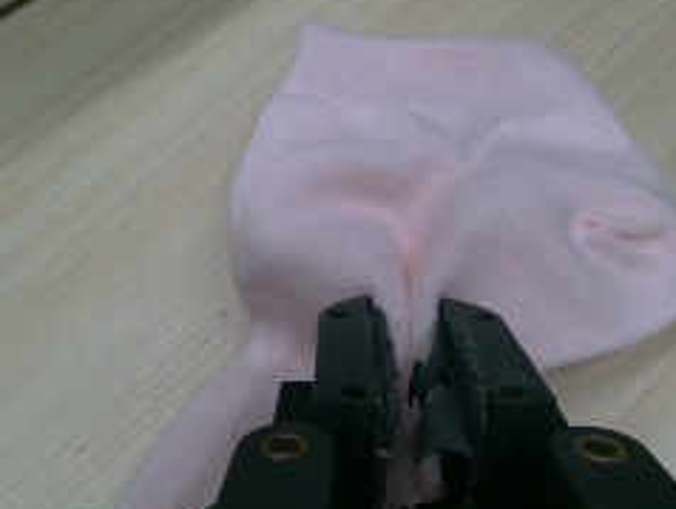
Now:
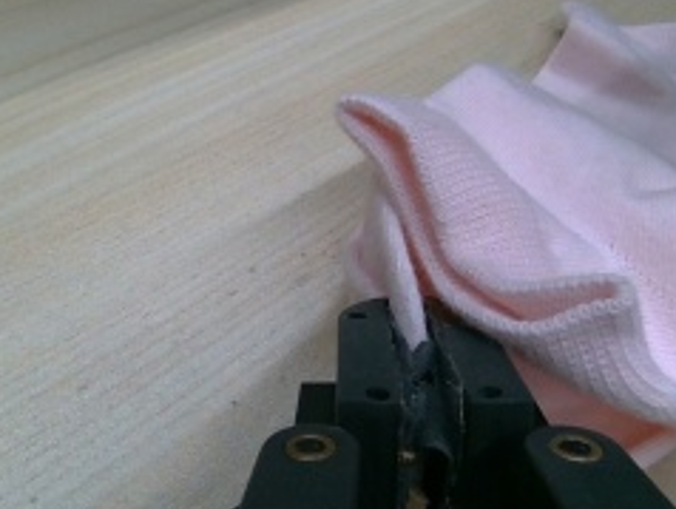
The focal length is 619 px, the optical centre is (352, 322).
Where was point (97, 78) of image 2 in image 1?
[73, 132]
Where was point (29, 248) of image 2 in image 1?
[28, 321]
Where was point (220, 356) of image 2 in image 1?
[195, 406]
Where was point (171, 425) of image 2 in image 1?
[157, 475]
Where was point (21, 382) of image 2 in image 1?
[32, 449]
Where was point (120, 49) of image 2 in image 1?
[91, 95]
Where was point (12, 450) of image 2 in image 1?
out of view
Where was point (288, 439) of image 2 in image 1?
on the gripper
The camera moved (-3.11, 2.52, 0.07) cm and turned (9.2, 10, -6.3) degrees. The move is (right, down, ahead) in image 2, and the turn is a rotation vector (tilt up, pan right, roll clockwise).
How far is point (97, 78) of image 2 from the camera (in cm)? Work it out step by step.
Same point in image 1: (73, 132)
Lens distortion: small
Without the rotation = (73, 132) rotated by (-9.2, -10, 6.3) degrees = (-35, 187)
Parallax in x = -35 - 97 = -132 px
Pixels from centre = -35 - 352 = -387 px
Depth = (focal length * move right - pixels from centre * move ahead) / parallax = (619 * (-3.11) - (-387) * 0.07) / (-132) = (-1925.09 - (-27.09)) / (-132) = -1898 / (-132) = 14.4 cm
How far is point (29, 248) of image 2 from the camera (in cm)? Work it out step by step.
Same point in image 1: (28, 321)
Lens distortion: small
Without the rotation = (28, 321) rotated by (-9.2, -10, 6.3) degrees = (-132, 380)
Parallax in x = -132 - 29 = -161 px
Pixels from centre = -132 - 352 = -484 px
Depth = (focal length * move right - pixels from centre * move ahead) / parallax = (619 * (-3.11) - (-484) * 0.07) / (-161) = (-1925.09 - (-33.88)) / (-161) = -1891.21 / (-161) = 11.7 cm
